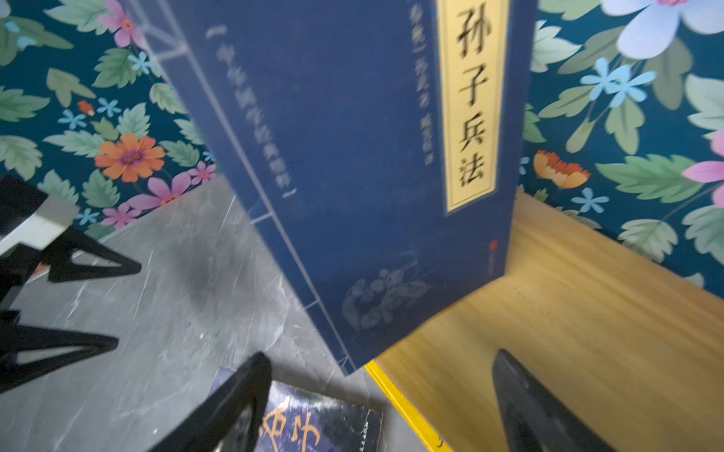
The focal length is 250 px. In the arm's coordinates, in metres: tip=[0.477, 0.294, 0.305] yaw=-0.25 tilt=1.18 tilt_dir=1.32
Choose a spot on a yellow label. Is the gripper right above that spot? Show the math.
Yellow label: pixel (470, 98)
Spot straight below the gripper: (377, 425)
Gap right in the image ≈ 0.041 m
Gap up in the image ≈ 0.084 m
Image right, in the arm's axes = (cos(yaw), sin(yaw)) = (cos(-0.25), sin(-0.25)) = (0.969, -0.247)
Image up, in the arm's axes = (-sin(yaw), cos(yaw)) = (0.247, 0.969)
Move = gap right * image right + gap up * image up = 0.041 * (0.969, -0.247) + 0.084 * (0.247, 0.969) = (0.060, 0.071) m
New position = tip + move = (0.477, 0.294) + (0.060, 0.071) = (0.537, 0.365) m
Length of the move = sqrt(0.060^2 + 0.071^2) = 0.093 m
Lined up (within 0.02 m)? 0.093 >= 0.02, so no
